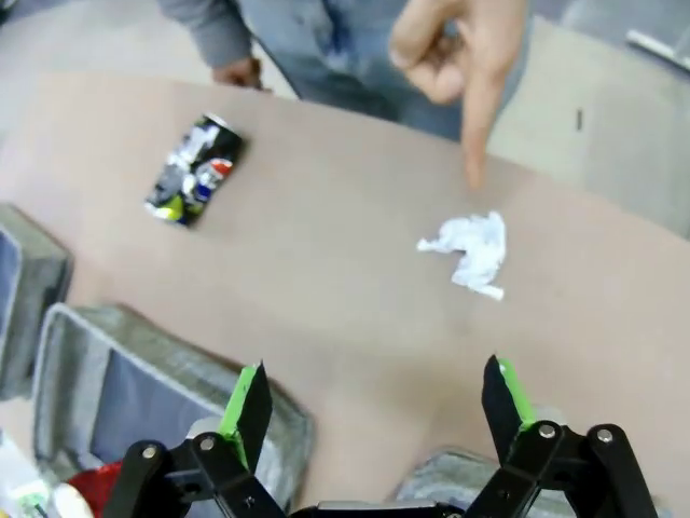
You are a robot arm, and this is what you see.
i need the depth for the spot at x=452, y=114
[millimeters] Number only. 531
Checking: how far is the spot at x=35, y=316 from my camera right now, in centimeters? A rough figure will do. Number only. 38
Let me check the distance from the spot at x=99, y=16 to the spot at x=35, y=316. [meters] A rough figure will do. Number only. 2.61
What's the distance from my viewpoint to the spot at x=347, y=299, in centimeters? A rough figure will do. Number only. 34
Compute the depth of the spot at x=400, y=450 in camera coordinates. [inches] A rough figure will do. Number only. 12
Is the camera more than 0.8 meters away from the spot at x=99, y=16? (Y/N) Y
